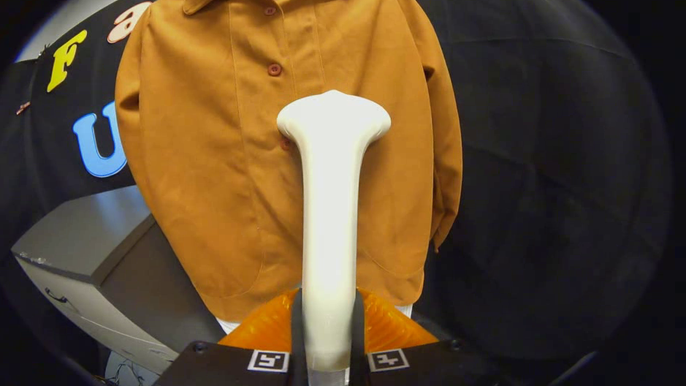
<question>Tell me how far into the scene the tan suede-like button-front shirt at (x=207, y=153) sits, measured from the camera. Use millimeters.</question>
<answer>It's roughly 240 mm from the lens.</answer>
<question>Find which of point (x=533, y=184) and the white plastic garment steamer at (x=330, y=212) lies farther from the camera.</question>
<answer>Point (x=533, y=184) is further away.</answer>
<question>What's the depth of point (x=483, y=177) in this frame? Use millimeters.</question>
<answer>Looks like 600 mm.</answer>
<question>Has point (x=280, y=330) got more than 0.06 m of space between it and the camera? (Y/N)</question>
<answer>Y.</answer>
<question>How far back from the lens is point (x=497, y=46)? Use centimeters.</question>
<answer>I'd estimate 41.9 cm.</answer>
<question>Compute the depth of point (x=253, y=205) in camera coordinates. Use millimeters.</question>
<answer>I'd say 263 mm.</answer>
